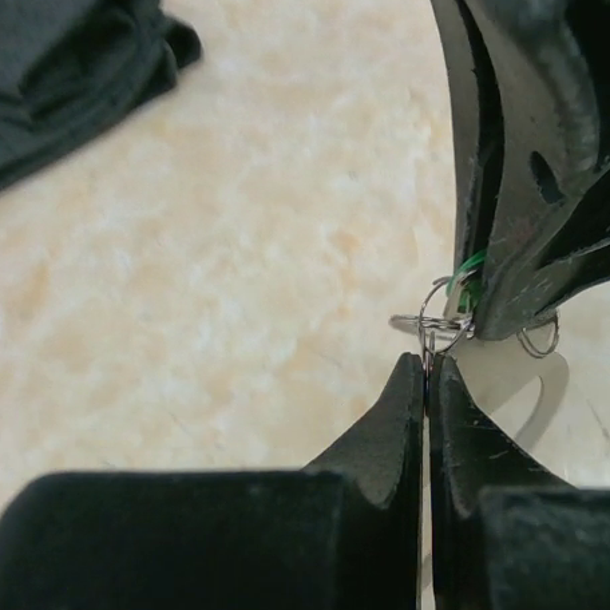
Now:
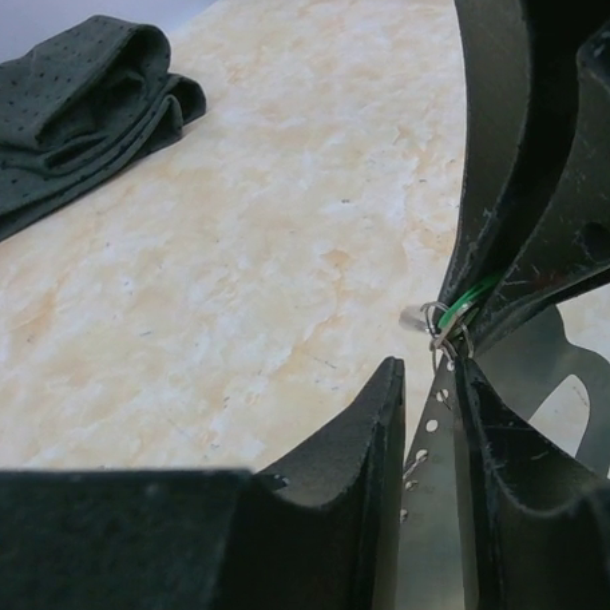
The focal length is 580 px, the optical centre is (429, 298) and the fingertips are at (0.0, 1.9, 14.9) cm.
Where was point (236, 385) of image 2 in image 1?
[240, 380]
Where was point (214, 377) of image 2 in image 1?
[218, 370]
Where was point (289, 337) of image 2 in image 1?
[294, 330]
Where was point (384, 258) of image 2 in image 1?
[393, 245]
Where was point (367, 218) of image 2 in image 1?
[375, 197]
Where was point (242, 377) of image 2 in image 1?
[247, 372]
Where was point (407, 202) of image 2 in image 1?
[418, 181]
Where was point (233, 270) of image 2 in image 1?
[235, 250]
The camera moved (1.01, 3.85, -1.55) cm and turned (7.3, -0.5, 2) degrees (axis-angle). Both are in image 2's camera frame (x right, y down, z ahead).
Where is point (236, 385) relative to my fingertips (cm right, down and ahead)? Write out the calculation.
Same point in image 1: (240, 380)
Lens distortion: small
Without the rotation = (240, 380) rotated by (-7.3, 0.5, -2) degrees = (245, 464)
Shift in y = 464 - 385 = 79 px
Pixels from centre = 464 - 298 = 166 px
Depth = (focal length * move down - pixels from centre * move ahead) / shift = (580 * 3.85 - 166 * (-1.55)) / 79 = (2233 - (-257.3)) / 79 = 2490.3 / 79 = 31.5 cm
Right of the camera = (x - centre x) * depth / focal length = (236 - 429) * 31.5 / 580 = -10.5 cm
Down from the camera = (y - centre y) * depth / focal length = (385 - 298) * 31.5 / 580 = 4.7 cm
Offset = (right, down, depth) - fingertips = (-10.5, 4.7, 31.5) - (0.0, 1.9, 14.9) = (-10.5, 2.8, 16.6) cm
Is that point where the fingertips would close? no
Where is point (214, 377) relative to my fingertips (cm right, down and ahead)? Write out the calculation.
Same point in image 1: (218, 370)
Lens distortion: small
Without the rotation = (218, 370) rotated by (-7.3, 0.5, -2) degrees = (222, 454)
Shift in y = 454 - 377 = 77 px
Pixels from centre = 454 - 298 = 156 px
Depth = (focal length * move down - pixels from centre * move ahead) / shift = (580 * 3.85 - 156 * (-1.55)) / 77 = (2233 - (-241.8)) / 77 = 2474.8 / 77 = 32.1 cm
Right of the camera = (x - centre x) * depth / focal length = (214 - 429) * 32.1 / 580 = -11.9 cm
Down from the camera = (y - centre y) * depth / focal length = (377 - 298) * 32.1 / 580 = 4.4 cm
Offset = (right, down, depth) - fingertips = (-11.9, 4.4, 32.1) - (0.0, 1.9, 14.9) = (-11.9, 2.5, 17.2) cm
Is that point where the fingertips would close? no
